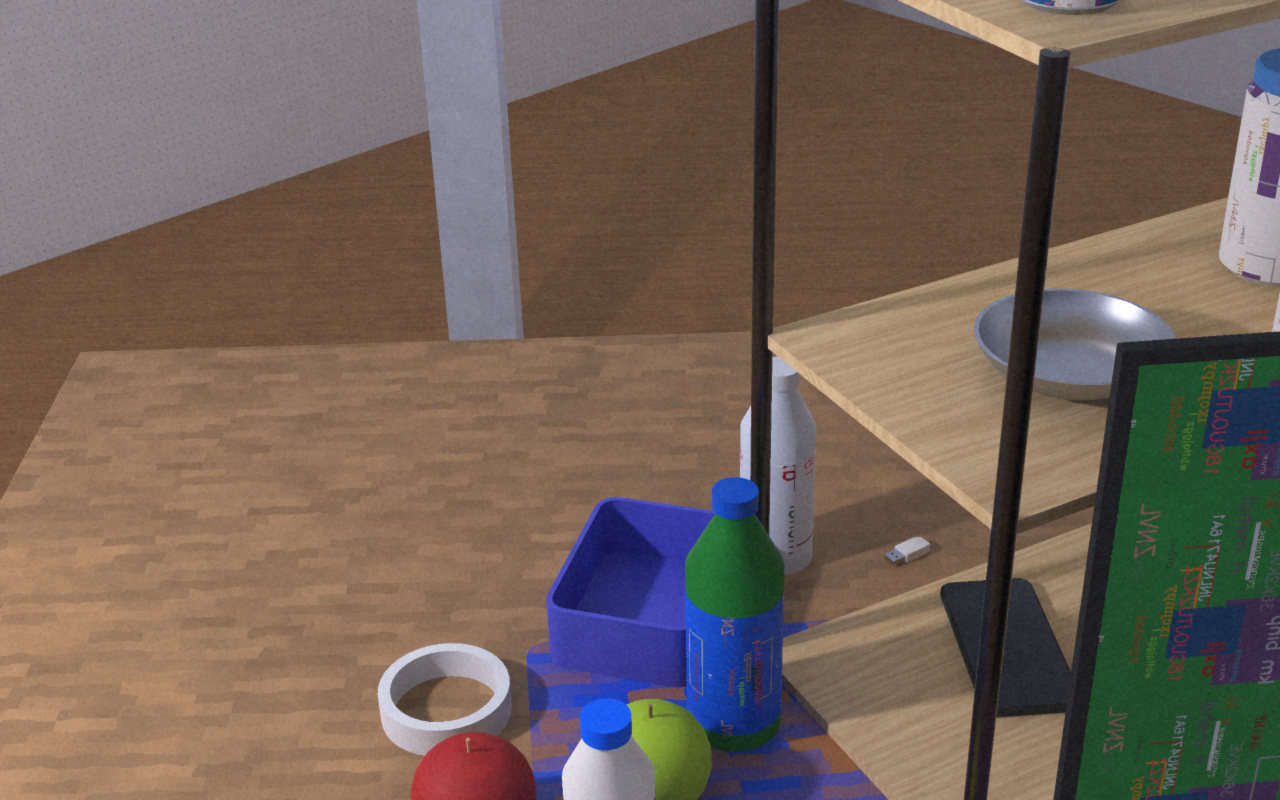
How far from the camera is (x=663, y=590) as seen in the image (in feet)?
4.319

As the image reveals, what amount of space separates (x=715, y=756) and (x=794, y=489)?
230 mm

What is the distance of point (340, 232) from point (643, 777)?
2472 millimetres

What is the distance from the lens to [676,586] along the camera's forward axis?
132.0 cm

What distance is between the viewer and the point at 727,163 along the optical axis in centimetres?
356.4

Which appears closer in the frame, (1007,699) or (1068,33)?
(1068,33)

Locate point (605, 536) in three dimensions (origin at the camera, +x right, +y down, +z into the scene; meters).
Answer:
(-0.028, 0.109, 1.349)

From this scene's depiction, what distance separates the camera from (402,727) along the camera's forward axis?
116.4 centimetres

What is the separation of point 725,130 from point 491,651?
2.594m

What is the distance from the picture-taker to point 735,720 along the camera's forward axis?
1.150 m

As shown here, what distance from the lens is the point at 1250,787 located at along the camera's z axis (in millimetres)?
921

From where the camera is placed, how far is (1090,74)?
3.953 metres

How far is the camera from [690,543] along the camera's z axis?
1.338 meters

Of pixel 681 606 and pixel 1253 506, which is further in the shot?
pixel 681 606

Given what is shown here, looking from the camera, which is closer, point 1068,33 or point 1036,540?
point 1068,33

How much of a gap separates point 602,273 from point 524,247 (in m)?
0.192

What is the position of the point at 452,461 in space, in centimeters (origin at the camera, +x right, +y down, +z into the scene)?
(-16.5, 5.4, 148.7)
